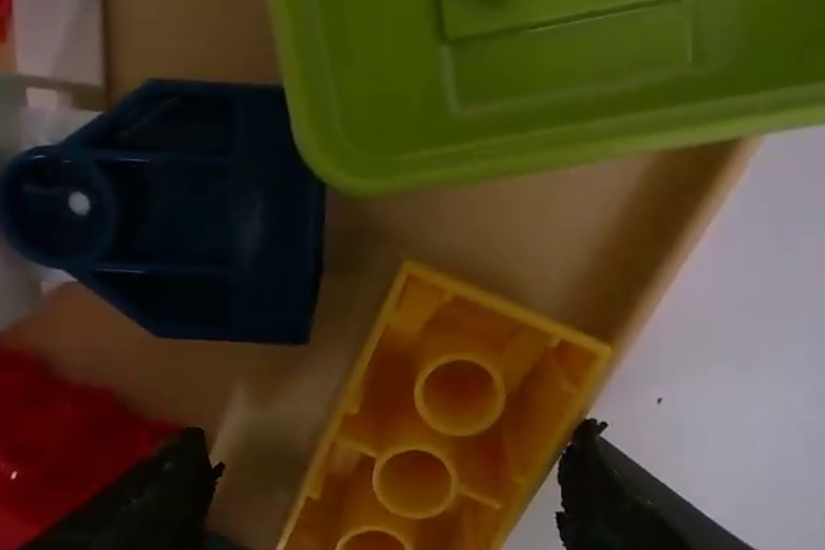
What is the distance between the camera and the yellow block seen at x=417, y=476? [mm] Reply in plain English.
The depth is 88 mm.
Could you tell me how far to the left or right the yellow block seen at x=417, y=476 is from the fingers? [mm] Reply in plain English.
6 mm right, approximately.
